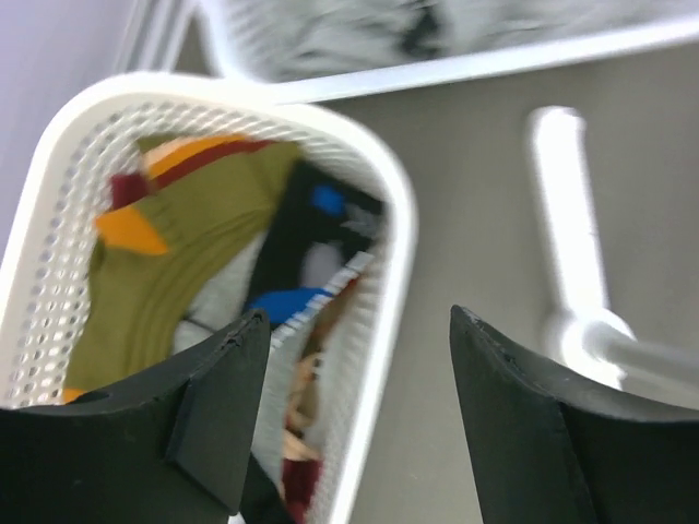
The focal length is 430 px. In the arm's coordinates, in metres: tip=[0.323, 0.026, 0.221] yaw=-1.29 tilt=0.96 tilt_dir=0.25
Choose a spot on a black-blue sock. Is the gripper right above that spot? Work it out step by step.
Black-blue sock: at (300, 251)
Spot straight below the gripper: (352, 308)
Error right in the picture ~ -0.035 m
Error up in the picture ~ 0.039 m
Picture right, in the arm's axes = (cos(yaw), sin(yaw)) = (cos(-1.29), sin(-1.29)) = (0.277, -0.961)
Picture up, in the arm's axes = (-sin(yaw), cos(yaw)) = (0.961, 0.277)
Move = error right * picture right + error up * picture up = -0.035 * (0.277, -0.961) + 0.039 * (0.961, 0.277) = (0.028, 0.044) m
Target = tip + move = (0.323, 0.026) + (0.028, 0.044) = (0.351, 0.070) m
Distance to move = sqrt(0.028**2 + 0.044**2) = 0.052 m
Lined up (within 0.02 m)? 0.052 >= 0.02, so no
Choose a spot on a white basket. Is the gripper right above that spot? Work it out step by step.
White basket: at (393, 218)
Spot straight below the gripper: (352, 308)
Error right in the picture ~ 0.025 m
Error up in the picture ~ 0.057 m
Picture right, in the arm's axes = (cos(yaw), sin(yaw)) = (cos(-1.29), sin(-1.29)) = (0.277, -0.961)
Picture up, in the arm's axes = (-sin(yaw), cos(yaw)) = (0.961, 0.277)
Move = error right * picture right + error up * picture up = 0.025 * (0.277, -0.961) + 0.057 * (0.961, 0.277) = (0.062, -0.008) m
Target = tip + move = (0.323, 0.026) + (0.062, -0.008) = (0.385, 0.018) m
Distance to move = sqrt(0.062**2 + (-0.008)**2) = 0.063 m
Lined up (within 0.02 m)? 0.063 >= 0.02, so no
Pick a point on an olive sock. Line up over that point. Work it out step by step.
Olive sock: at (186, 240)
Spot straight below the gripper: (352, 308)
Error right in the picture ~ -0.120 m
Error up in the picture ~ 0.049 m
Picture right, in the arm's axes = (cos(yaw), sin(yaw)) = (cos(-1.29), sin(-1.29)) = (0.277, -0.961)
Picture up, in the arm's axes = (-sin(yaw), cos(yaw)) = (0.961, 0.277)
Move = error right * picture right + error up * picture up = -0.120 * (0.277, -0.961) + 0.049 * (0.961, 0.277) = (0.014, 0.129) m
Target = tip + move = (0.323, 0.026) + (0.014, 0.129) = (0.337, 0.155) m
Distance to move = sqrt(0.014**2 + 0.129**2) = 0.130 m
Lined up already (within 0.02 m)? 0.130 >= 0.02, so no
